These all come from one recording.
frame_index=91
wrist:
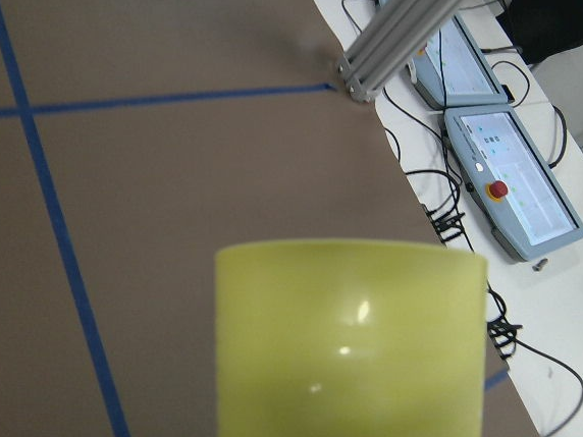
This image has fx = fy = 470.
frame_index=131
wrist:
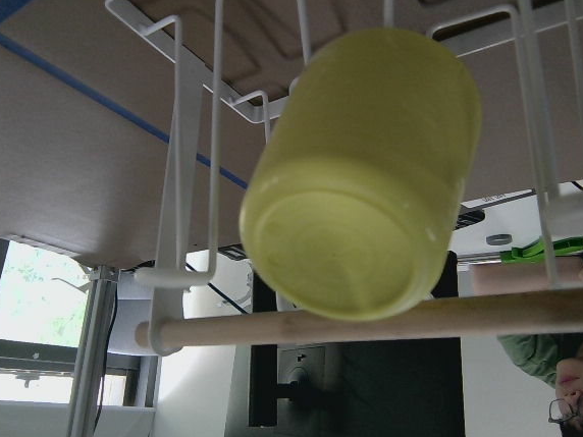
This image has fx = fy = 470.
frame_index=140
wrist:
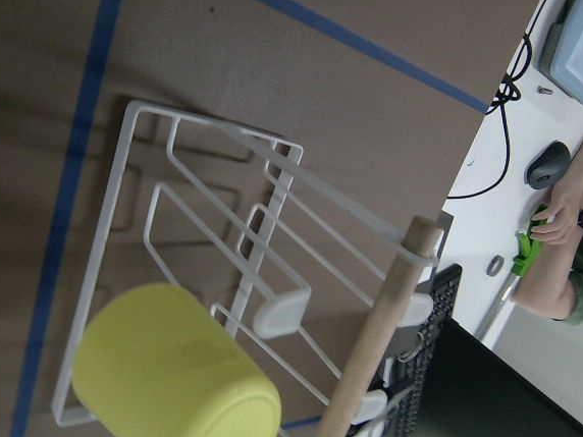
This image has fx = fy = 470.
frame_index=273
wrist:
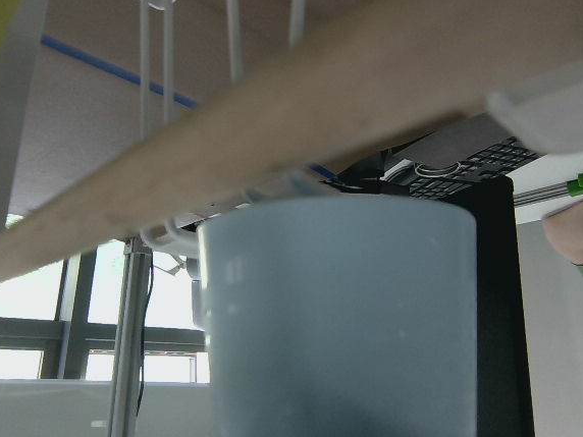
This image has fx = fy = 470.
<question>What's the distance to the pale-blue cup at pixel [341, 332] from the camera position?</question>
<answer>4.0 in</answer>
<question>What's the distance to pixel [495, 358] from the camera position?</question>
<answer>15.2 in</answer>
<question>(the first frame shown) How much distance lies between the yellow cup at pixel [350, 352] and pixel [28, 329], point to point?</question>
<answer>12.2 in</answer>
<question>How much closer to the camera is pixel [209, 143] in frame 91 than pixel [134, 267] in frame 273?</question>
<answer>8.9 in</answer>
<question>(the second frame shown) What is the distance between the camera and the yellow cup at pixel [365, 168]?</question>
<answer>4.1 in</answer>
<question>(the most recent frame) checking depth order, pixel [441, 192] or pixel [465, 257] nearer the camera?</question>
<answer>pixel [465, 257]</answer>
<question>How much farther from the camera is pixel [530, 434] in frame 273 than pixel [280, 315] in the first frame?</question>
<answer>9.4 in</answer>
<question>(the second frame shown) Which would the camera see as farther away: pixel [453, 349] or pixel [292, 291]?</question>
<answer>pixel [453, 349]</answer>
